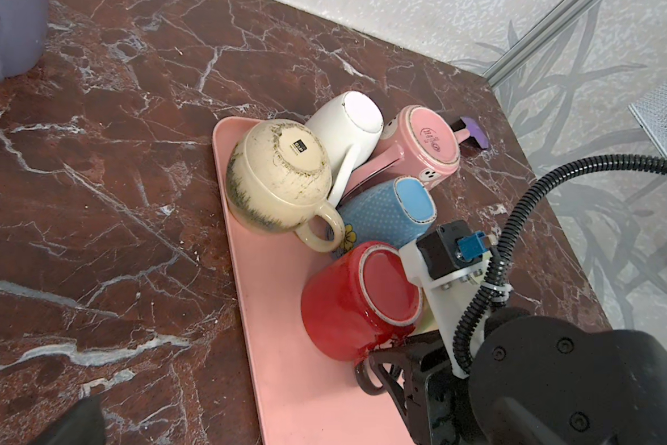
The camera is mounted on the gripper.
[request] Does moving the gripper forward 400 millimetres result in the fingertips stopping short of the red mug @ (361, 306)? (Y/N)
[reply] N
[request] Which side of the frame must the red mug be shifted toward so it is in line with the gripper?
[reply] left
